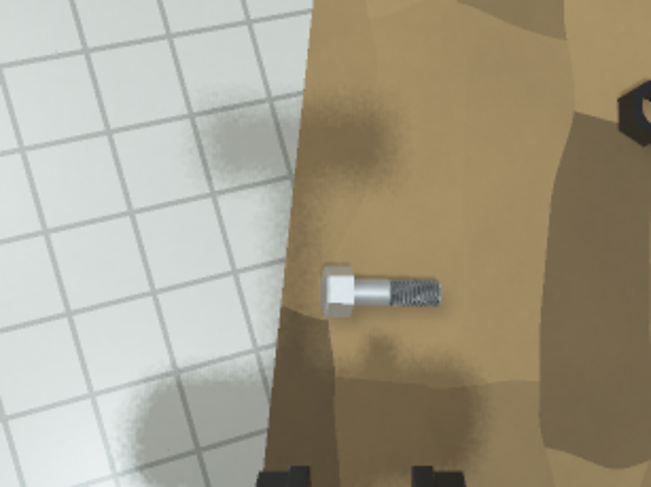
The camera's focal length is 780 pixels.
Work out how far the spot at (41, 471) is from the camera's viewpoint. (Unit: cm)

30.6 centimetres

Work out how far the spot at (611, 136) is from the camera's viewpoint. (Unit: cm)

36.3 centimetres

Work out how far the spot at (244, 422) is from the camera's viewpoint. (Unit: cm)

32.0 centimetres

